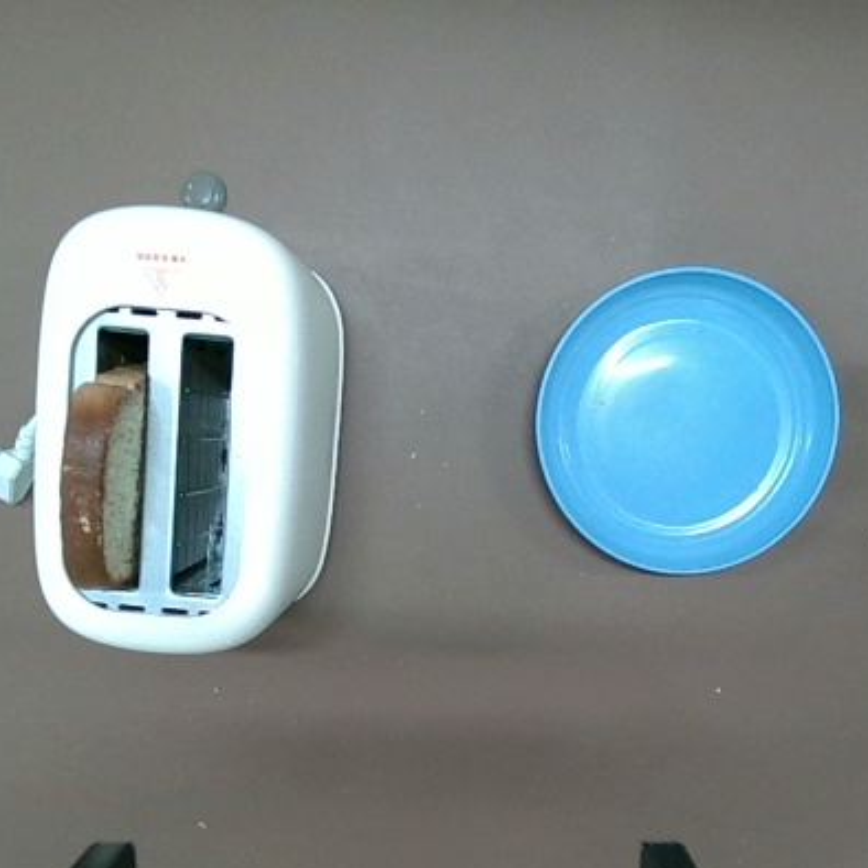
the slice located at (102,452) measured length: 100 mm
